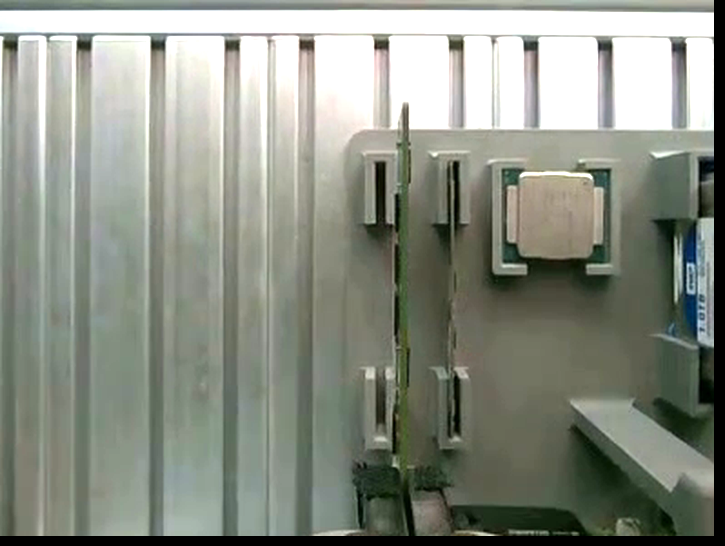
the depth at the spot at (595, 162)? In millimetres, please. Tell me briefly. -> 357 millimetres from the camera.
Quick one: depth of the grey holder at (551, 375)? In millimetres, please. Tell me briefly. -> That's 375 millimetres.
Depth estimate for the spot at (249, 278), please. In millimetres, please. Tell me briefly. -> It's roughly 380 millimetres from the lens.
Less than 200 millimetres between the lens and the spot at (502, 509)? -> no
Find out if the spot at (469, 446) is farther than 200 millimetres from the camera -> yes
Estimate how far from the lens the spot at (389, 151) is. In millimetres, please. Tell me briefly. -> About 347 millimetres.
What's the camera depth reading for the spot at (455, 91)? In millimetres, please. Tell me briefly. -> 378 millimetres, roughly.
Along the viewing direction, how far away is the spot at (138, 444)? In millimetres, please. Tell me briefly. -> Approximately 386 millimetres.
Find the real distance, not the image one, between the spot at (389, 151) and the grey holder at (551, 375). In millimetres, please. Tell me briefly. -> Close to 144 millimetres.
